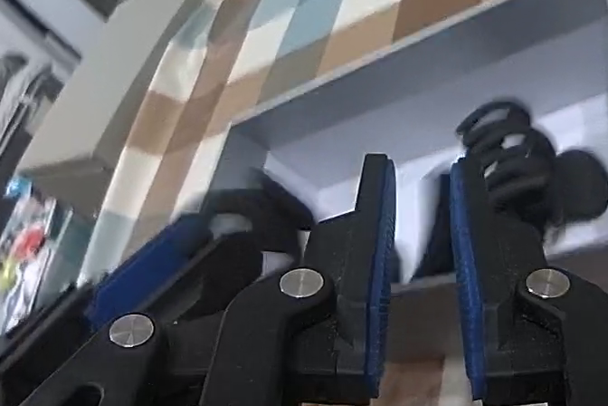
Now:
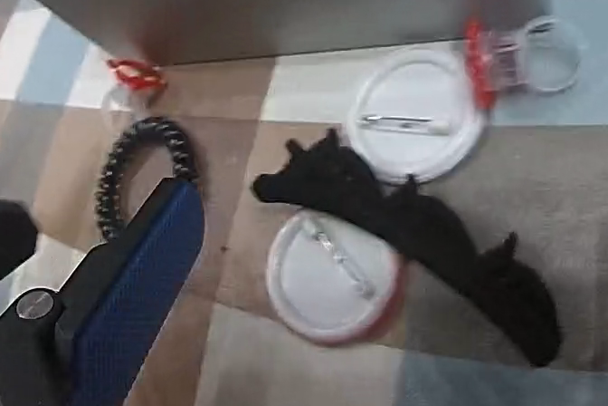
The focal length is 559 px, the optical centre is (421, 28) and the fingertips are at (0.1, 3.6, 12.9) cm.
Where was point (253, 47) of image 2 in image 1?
[420, 354]
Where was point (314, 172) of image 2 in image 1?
out of view
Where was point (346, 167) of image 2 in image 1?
out of view
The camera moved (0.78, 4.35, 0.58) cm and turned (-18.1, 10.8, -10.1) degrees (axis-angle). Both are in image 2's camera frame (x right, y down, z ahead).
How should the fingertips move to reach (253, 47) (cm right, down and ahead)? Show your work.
Same point in image 1: (420, 354)
Lens distortion: too large to triangulate
Depth ≈ 18.4 cm
Right of the camera ≈ -5.7 cm
Down from the camera ≈ 0.7 cm
Offset = (right, down, depth) - fingertips = (-5.7, 0.7, 18.4) - (0.1, 3.6, 12.9) = (-5.8, -2.9, 5.5) cm
Is that point where the fingertips would close? no
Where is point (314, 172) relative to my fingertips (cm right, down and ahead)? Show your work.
Same point in image 1: out of view, so can't triangulate
Depth ≈ 14.3 cm
Right of the camera = (x - centre x) * depth / focal length = (314 - 421) * 14.3 / 559 = -2.7 cm
Down from the camera = (y - centre y) * depth / focal length = (172 - 28) * 14.3 / 559 = 3.7 cm
Offset = (right, down, depth) - fingertips = (-2.7, 3.7, 14.3) - (0.1, 3.6, 12.9) = (-2.8, 0.1, 1.4) cm
Is that point where the fingertips would close? maybe
